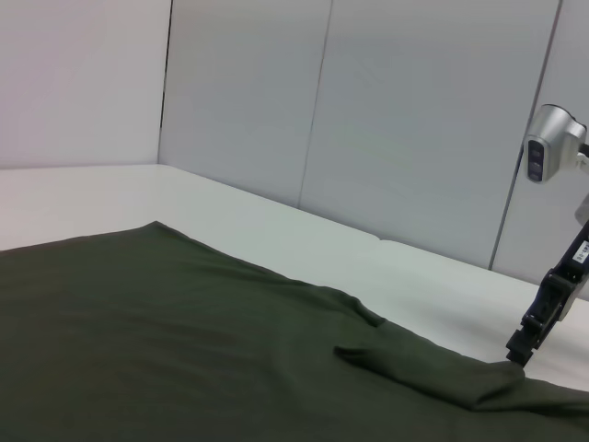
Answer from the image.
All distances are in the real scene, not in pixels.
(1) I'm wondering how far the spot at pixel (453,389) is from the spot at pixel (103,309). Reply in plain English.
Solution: Best guess: 34.3 centimeters.
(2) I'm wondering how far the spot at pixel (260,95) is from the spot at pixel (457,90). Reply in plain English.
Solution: Best guess: 40.0 centimeters.
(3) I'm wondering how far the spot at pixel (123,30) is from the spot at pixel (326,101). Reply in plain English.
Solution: Best guess: 44.9 centimeters.
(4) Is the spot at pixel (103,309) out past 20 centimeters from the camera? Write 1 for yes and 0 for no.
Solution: 1
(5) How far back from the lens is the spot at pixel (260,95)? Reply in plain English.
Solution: Approximately 112.8 centimeters.
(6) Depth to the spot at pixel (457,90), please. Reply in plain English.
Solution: Maybe 90.1 centimeters.
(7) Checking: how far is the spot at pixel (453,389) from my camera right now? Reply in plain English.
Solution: About 51.2 centimeters.
